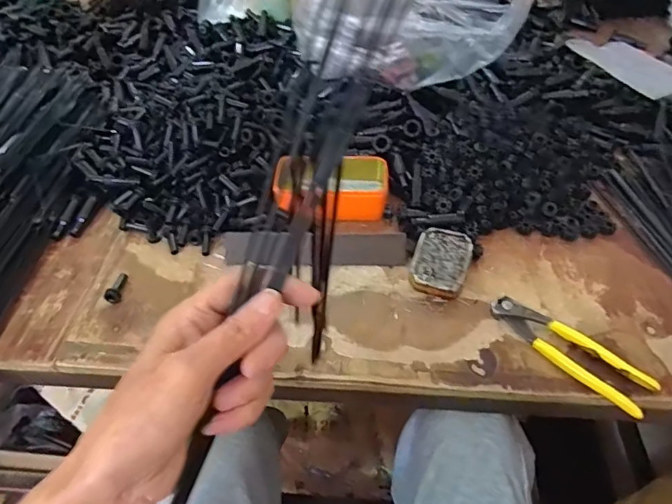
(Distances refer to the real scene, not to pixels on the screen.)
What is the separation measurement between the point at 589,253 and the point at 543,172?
0.12 m

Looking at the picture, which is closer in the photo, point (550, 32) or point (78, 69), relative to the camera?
point (78, 69)

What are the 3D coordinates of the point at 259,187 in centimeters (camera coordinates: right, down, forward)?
(-10.0, -8.5, 63.6)

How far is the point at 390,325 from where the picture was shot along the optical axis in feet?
1.76

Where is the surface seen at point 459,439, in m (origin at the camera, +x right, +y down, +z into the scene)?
(0.126, 0.192, 0.500)

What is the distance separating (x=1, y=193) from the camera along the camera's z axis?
0.59 metres

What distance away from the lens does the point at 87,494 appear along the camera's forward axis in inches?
8.80

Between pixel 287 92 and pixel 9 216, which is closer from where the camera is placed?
pixel 9 216

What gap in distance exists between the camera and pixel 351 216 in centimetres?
61.9

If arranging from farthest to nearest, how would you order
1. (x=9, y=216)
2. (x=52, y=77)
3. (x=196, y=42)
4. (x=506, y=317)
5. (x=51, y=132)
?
(x=196, y=42)
(x=52, y=77)
(x=51, y=132)
(x=9, y=216)
(x=506, y=317)

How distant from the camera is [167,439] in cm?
23.1

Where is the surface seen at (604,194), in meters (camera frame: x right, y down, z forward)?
(0.356, -0.076, 0.651)

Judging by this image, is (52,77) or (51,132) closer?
(51,132)

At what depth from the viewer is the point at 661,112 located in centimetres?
70.0

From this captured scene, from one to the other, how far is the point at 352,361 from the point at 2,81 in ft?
2.22

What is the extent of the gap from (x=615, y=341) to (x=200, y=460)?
0.44 metres

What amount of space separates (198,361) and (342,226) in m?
0.41

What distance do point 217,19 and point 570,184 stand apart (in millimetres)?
738

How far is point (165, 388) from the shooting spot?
23.0 centimetres

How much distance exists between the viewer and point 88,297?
0.56 metres

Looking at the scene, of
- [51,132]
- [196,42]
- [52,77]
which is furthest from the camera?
[196,42]

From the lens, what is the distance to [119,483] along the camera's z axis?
226mm

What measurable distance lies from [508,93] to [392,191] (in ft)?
0.85
